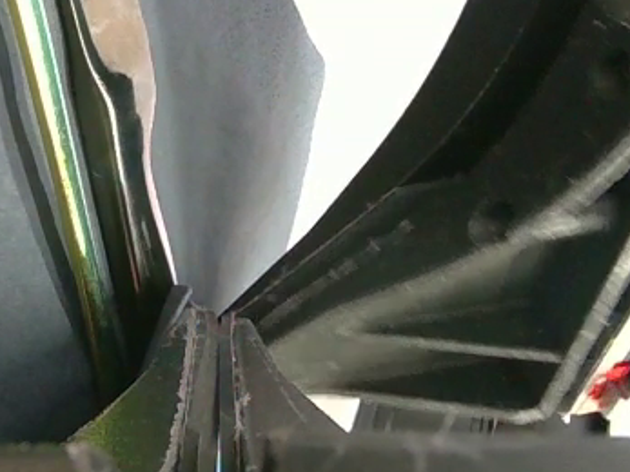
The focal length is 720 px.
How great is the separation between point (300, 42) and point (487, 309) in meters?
0.102

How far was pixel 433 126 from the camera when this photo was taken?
15.5cm

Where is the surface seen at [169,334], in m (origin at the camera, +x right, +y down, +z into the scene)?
(-0.026, 0.018, 0.127)

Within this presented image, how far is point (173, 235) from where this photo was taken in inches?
6.06

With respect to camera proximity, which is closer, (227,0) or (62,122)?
(62,122)

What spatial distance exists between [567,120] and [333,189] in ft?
0.542

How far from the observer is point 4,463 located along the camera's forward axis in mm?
32

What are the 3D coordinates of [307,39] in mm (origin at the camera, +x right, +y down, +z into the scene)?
(-3, -61, 223)

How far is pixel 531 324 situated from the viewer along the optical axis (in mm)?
163

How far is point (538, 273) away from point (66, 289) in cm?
9.8

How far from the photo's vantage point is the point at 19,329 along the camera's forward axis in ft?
0.352

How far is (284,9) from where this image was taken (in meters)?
0.199

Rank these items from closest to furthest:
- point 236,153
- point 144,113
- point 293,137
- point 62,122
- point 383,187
point 62,122, point 144,113, point 383,187, point 236,153, point 293,137

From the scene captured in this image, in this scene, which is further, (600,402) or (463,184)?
(600,402)

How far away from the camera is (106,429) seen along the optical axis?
83 millimetres

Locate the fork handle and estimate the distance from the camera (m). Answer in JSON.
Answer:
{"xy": [35, 73], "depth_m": 0.099}

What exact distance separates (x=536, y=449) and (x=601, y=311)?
4.74 inches

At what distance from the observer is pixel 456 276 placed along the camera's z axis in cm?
14.4
